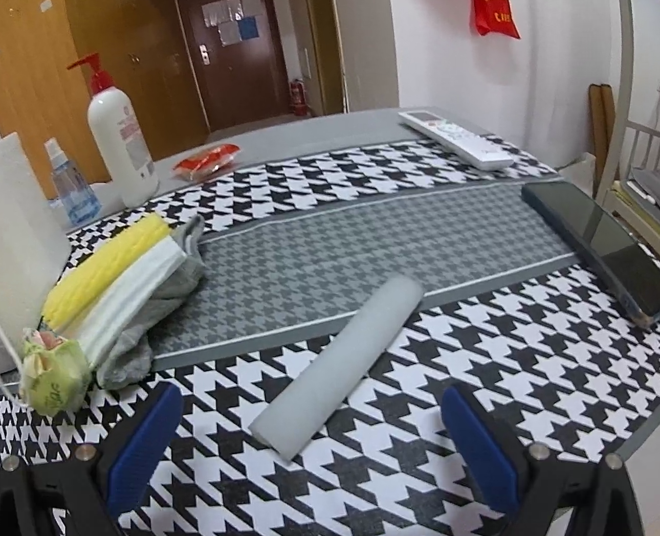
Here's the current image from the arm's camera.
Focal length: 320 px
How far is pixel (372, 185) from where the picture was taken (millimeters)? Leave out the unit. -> 271
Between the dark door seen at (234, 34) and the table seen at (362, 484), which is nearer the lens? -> table
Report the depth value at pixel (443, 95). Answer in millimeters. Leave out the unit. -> 1175
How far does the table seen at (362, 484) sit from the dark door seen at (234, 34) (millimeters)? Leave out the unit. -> 3954
